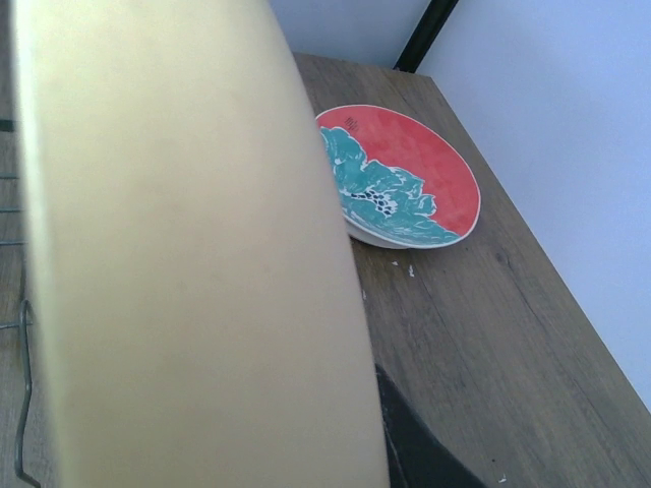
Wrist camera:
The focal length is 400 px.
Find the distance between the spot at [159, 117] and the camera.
0.064m.
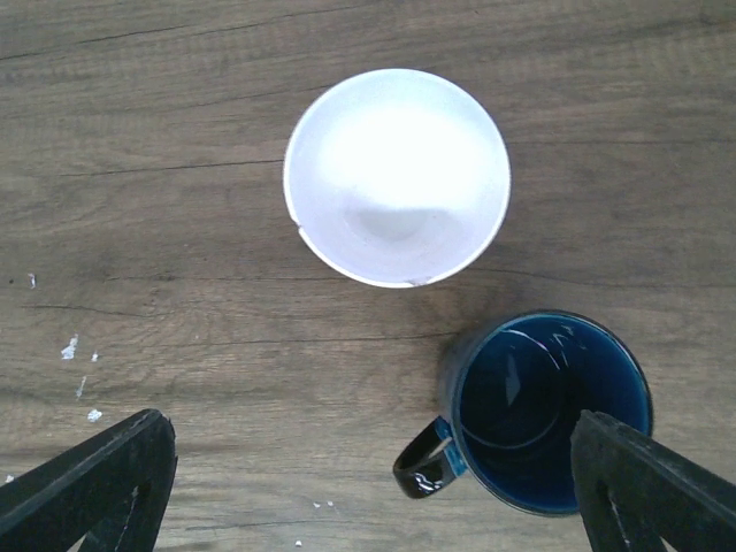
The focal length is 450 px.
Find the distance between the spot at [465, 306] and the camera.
0.287m.
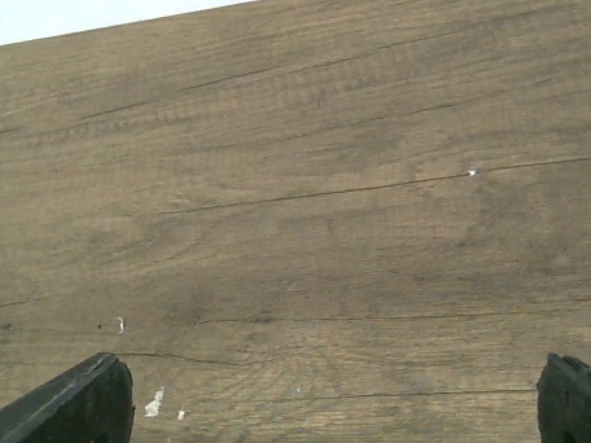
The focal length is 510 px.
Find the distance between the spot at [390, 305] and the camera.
0.281m.
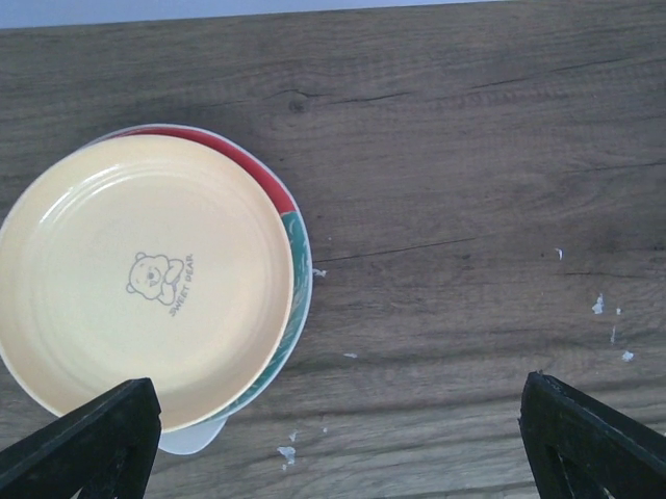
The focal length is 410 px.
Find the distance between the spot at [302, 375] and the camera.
0.316m.
